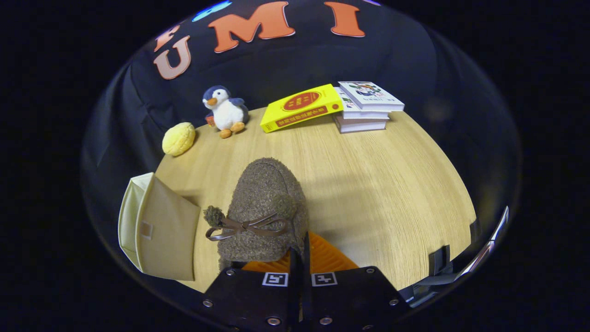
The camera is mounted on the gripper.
Q: Are the camera and the yellow round plush at column 179, row 138 separated by more than 30 centimetres?
A: Yes
Q: Say how far the yellow book at column 302, row 107 is from the yellow round plush at column 179, row 138. I need it in cm. Digits only.
A: 49.0
Q: What's the distance from my viewpoint to the spot at column 333, row 210, in cm? Digits only.
A: 28.3
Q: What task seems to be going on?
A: Gripping or moving a shoe
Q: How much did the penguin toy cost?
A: I can't tell the penguin toy's price from a photo.
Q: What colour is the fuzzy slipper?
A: The fuzzy slipper is brown.
Q: Estimate the distance between the camera and the wooden table at column 382, row 184. I need it in cm. Digits only.
A: 29.6
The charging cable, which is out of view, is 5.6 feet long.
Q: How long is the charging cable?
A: The charging cable is 5.6 feet long.
